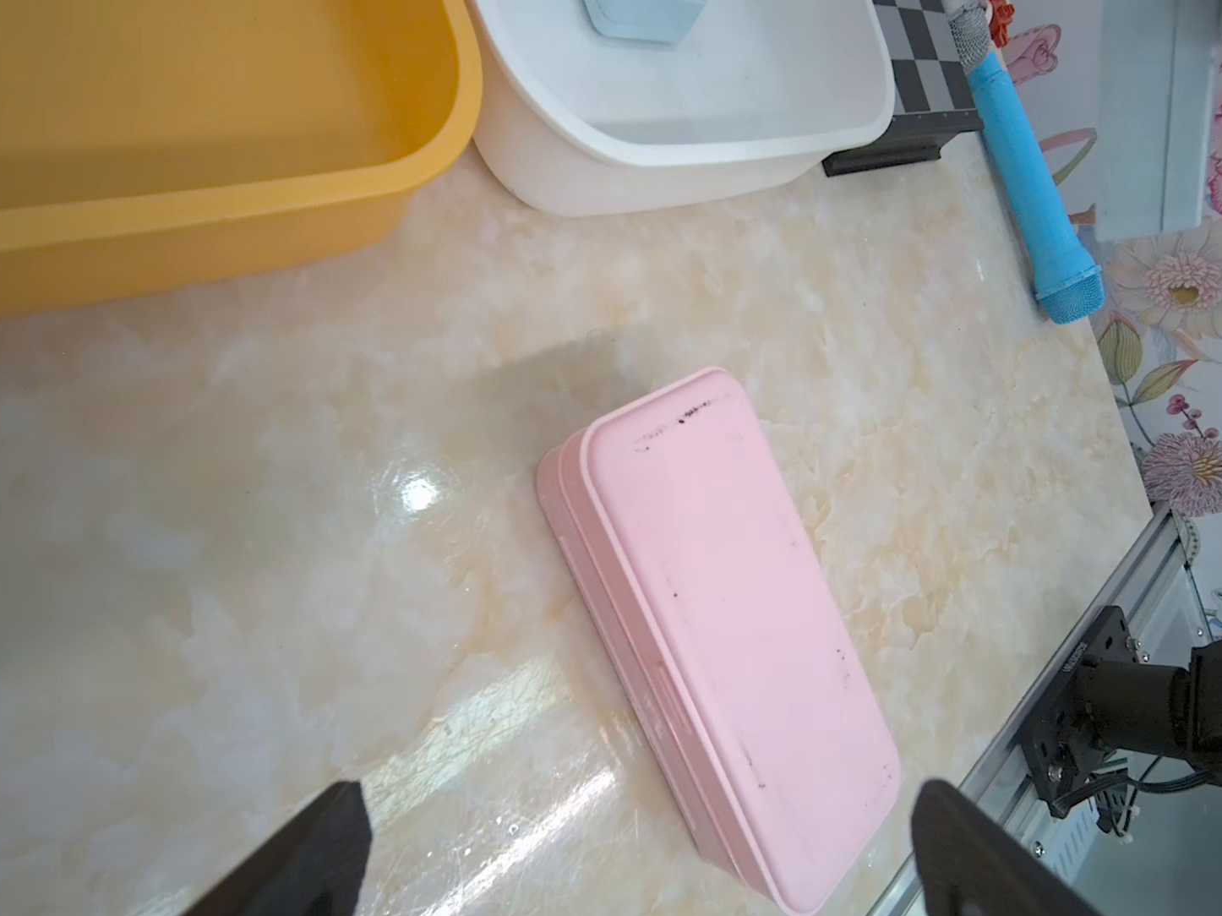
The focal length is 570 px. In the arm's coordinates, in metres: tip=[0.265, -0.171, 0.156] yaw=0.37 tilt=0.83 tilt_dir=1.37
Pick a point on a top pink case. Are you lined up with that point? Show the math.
Top pink case: pixel (687, 551)
Going straight down, the gripper lands at: (449, 703)
Offset right in the image: about 0.070 m
Offset up in the image: about 0.053 m
Image right, in the arm's axes = (cos(yaw), sin(yaw)) = (cos(0.37), sin(0.37)) = (0.932, 0.362)
Image up, in the arm's axes = (-sin(yaw), cos(yaw)) = (-0.362, 0.932)
Move = offset right * image right + offset up * image up = 0.070 * (0.932, 0.362) + 0.053 * (-0.362, 0.932) = (0.046, 0.075) m
Goal = tip + move = (0.265, -0.171) + (0.046, 0.075) = (0.311, -0.096) m
Distance to move = sqrt(0.046^2 + 0.075^2) = 0.088 m
Lined up (within 0.02 m)? 0.088 >= 0.02, so no
